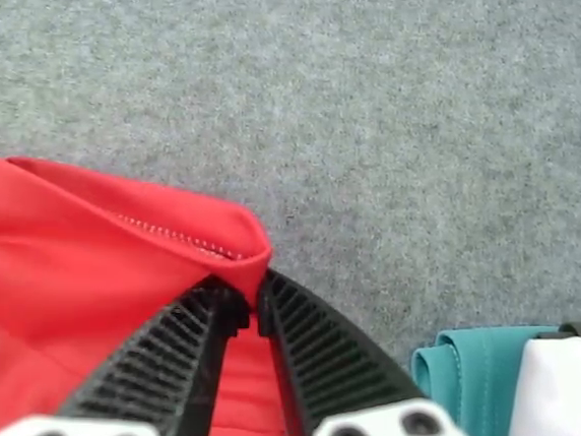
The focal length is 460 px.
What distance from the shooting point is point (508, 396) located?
0.160 metres

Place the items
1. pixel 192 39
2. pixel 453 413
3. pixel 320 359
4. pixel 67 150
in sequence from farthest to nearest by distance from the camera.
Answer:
pixel 192 39
pixel 67 150
pixel 453 413
pixel 320 359

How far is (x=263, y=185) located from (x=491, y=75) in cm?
11.7

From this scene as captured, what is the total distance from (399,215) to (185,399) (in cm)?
12.4

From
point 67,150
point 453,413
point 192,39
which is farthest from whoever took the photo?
point 192,39

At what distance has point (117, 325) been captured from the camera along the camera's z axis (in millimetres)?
143

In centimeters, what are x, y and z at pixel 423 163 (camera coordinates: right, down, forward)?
(5.6, -2.3, 19.5)

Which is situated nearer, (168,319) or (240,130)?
(168,319)

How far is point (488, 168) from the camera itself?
0.198 meters

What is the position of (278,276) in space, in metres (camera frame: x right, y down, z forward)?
(-0.003, 0.017, 0.129)

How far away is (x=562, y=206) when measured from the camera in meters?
0.196

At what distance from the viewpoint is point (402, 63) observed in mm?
209

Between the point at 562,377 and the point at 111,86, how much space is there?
0.190 meters

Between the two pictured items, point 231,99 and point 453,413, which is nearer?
point 453,413

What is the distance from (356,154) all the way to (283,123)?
0.033 metres

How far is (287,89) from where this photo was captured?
0.199m

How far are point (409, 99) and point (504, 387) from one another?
12.0 centimetres

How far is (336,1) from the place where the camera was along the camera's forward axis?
0.707ft

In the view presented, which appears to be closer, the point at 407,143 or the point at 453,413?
the point at 453,413

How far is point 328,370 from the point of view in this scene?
9.3 cm

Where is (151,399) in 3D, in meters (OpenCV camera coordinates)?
(-0.025, 0.033, 0.084)

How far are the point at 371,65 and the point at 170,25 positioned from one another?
3.57 inches

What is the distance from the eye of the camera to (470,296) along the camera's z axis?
18.0 centimetres
